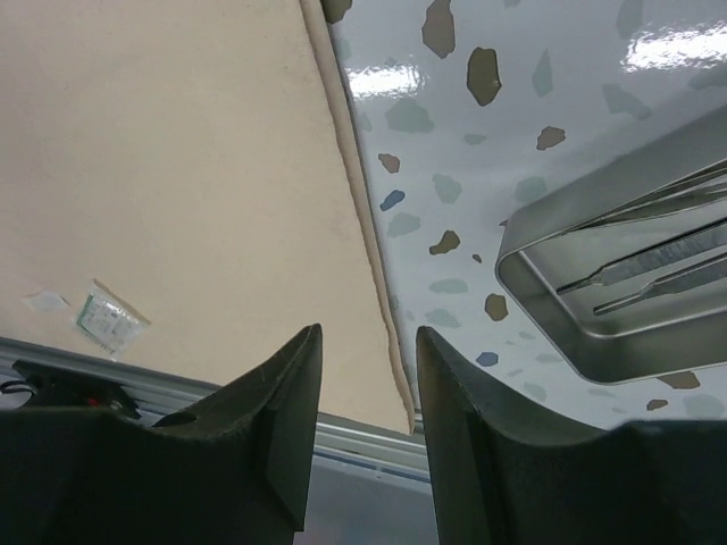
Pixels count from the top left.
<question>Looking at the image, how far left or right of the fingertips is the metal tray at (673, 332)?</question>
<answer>Right: 13.7cm</answer>
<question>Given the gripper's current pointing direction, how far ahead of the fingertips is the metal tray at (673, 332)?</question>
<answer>2.8cm</answer>
